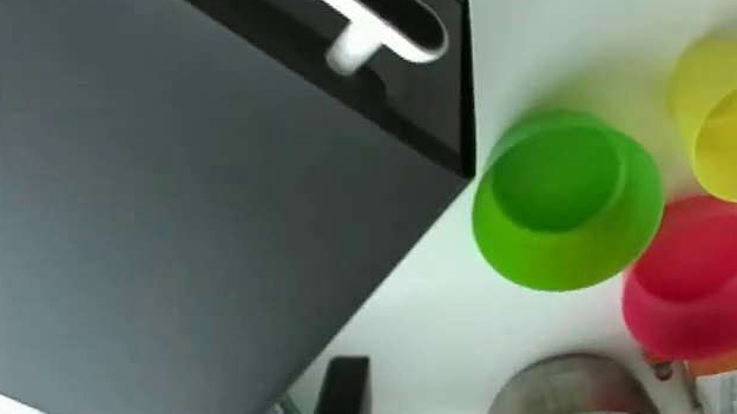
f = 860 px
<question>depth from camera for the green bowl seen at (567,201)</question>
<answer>572 millimetres</answer>
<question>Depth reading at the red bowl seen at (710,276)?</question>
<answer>591 millimetres</answer>
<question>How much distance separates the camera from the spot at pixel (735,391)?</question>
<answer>615 millimetres</answer>
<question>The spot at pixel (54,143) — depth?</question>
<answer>327 millimetres</answer>
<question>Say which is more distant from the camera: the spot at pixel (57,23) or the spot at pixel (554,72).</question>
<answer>the spot at pixel (554,72)</answer>
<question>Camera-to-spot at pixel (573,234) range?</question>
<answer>581 millimetres</answer>
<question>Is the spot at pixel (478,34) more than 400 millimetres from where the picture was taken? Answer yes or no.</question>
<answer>yes</answer>
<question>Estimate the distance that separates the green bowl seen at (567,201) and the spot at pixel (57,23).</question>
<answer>361 millimetres</answer>
